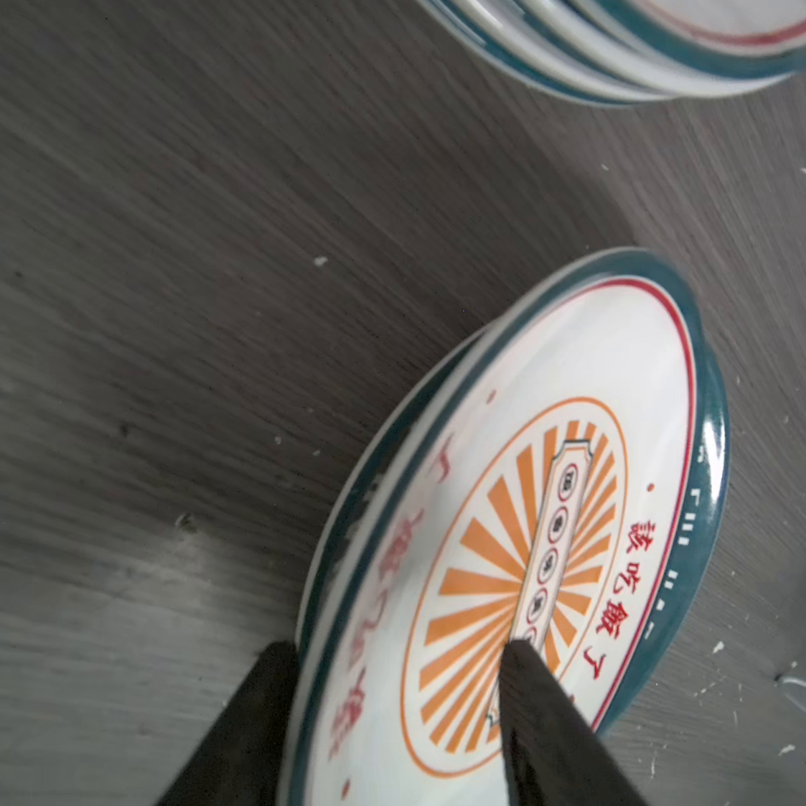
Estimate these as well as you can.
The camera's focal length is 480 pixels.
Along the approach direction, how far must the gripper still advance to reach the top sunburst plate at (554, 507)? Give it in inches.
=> I'd say 2.2 in.
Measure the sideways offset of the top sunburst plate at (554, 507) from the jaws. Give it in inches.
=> 2.0 in to the right.
